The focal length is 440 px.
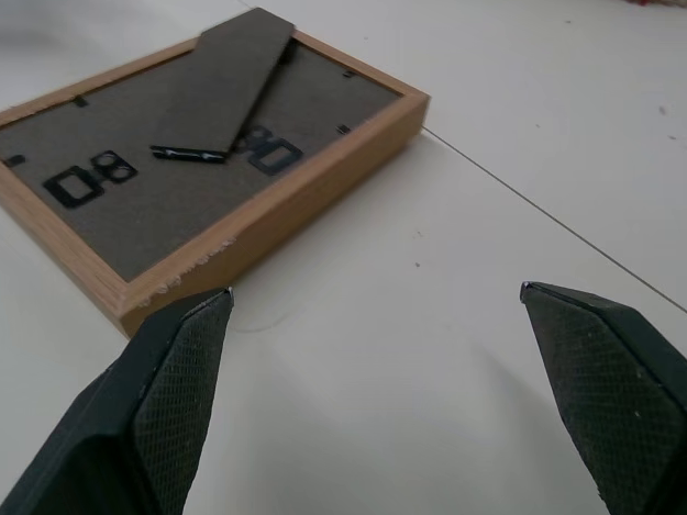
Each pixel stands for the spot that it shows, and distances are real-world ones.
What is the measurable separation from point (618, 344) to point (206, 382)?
73mm

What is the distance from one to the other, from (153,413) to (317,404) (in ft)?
0.249

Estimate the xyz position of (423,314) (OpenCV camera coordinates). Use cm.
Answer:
(2.9, 2.1, 15.8)

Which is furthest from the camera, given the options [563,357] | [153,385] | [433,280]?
[433,280]

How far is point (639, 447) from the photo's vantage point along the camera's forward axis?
0.064 m

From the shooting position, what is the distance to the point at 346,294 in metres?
0.162

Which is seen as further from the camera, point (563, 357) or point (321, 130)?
point (321, 130)

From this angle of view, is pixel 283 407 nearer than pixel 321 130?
Yes

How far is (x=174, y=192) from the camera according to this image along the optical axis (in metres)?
0.160

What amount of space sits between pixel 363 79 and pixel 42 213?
0.508ft

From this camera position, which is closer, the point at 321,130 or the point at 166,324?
the point at 166,324

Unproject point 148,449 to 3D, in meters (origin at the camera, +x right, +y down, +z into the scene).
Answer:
(-0.027, 0.027, 0.060)

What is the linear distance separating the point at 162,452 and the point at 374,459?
74 millimetres

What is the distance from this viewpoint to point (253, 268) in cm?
16.6

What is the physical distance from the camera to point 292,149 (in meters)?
0.180

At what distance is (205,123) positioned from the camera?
18.4 centimetres

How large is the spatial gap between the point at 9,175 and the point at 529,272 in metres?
0.207

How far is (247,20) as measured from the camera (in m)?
0.243

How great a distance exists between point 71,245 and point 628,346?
154 mm

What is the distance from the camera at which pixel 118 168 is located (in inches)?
6.59

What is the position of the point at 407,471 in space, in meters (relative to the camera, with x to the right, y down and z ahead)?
(0.018, 0.060, 0.120)

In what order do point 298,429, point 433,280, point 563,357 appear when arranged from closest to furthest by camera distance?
point 563,357
point 298,429
point 433,280

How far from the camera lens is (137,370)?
0.206 ft
